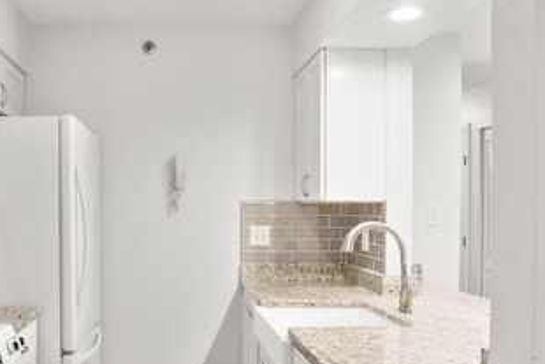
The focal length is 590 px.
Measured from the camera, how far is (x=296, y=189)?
3520 millimetres

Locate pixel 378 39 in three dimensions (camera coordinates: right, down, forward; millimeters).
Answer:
(484, -663, 2936)

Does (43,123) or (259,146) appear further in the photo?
(259,146)

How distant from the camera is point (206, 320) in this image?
3.41 meters

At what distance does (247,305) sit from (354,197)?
842 millimetres

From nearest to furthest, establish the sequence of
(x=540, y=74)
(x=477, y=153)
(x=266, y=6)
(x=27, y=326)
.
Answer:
(x=540, y=74) < (x=27, y=326) < (x=477, y=153) < (x=266, y=6)

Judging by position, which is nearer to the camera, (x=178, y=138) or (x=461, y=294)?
(x=461, y=294)

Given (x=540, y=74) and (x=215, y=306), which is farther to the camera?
(x=215, y=306)

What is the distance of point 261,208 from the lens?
3.51m

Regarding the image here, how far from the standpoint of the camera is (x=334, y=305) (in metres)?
2.84

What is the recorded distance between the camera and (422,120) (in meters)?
3.10

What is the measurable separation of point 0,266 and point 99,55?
4.95ft

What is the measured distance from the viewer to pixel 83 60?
11.1 ft

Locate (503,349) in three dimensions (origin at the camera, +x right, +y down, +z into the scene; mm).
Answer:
(499, 370, 1342)

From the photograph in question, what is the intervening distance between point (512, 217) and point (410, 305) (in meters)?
1.29

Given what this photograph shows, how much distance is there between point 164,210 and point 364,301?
128 centimetres

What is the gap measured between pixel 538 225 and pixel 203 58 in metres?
2.57

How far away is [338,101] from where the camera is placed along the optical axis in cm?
306

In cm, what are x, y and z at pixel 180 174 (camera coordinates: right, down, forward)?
(-54, -4, 336)

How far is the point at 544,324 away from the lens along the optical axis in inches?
48.9

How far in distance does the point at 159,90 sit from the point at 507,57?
7.91ft

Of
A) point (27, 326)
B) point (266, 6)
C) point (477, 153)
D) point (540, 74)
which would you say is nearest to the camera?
point (540, 74)

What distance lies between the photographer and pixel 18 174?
2.42 metres
